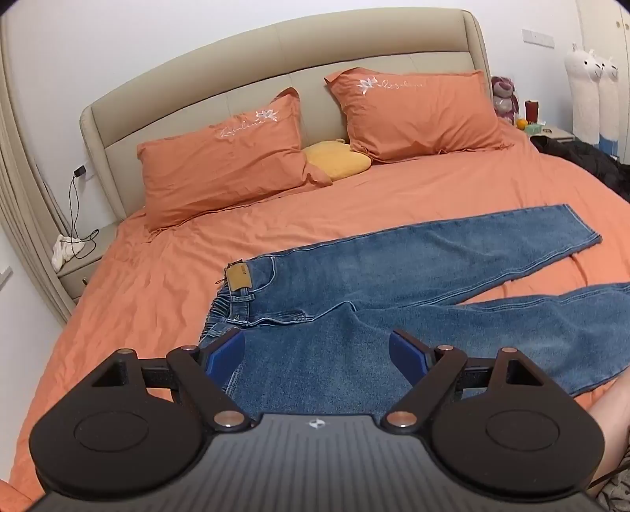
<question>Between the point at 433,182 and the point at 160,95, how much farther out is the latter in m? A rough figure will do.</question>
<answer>0.15 m.</answer>
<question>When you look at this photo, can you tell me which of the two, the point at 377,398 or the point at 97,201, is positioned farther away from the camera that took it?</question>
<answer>The point at 97,201.</answer>
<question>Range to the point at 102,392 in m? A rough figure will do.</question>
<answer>0.06 m.</answer>
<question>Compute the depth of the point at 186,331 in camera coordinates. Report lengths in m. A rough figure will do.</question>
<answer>0.52 m.</answer>
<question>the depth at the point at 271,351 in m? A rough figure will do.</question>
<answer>0.44 m.</answer>
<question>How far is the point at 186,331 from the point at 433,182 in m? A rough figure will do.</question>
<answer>0.74 m.</answer>
